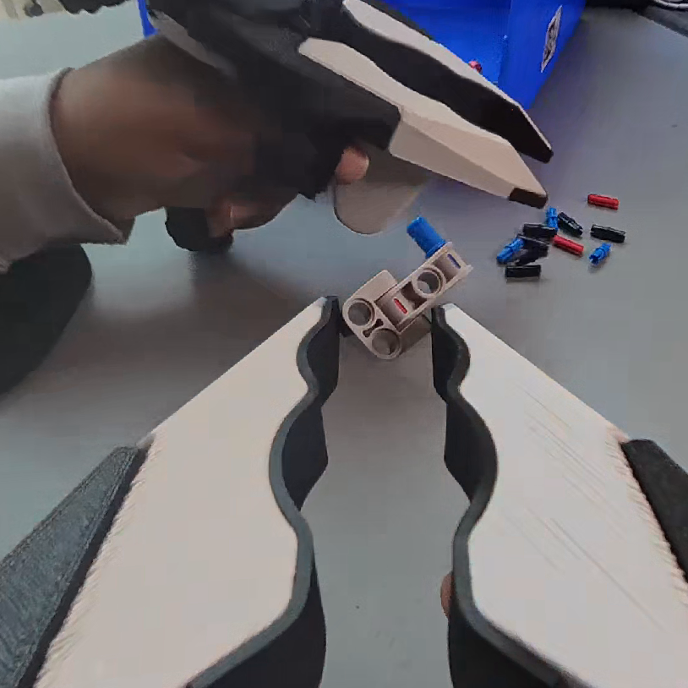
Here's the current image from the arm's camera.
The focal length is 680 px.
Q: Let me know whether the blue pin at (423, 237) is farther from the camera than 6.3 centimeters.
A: yes
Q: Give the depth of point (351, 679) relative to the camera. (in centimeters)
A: 18.3 centimeters
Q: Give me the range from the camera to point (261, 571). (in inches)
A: 3.0 inches
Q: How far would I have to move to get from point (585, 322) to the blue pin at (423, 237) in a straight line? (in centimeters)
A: 16.4 centimeters
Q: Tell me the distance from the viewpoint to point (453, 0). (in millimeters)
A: 580 millimeters
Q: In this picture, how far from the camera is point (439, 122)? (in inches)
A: 9.3 inches
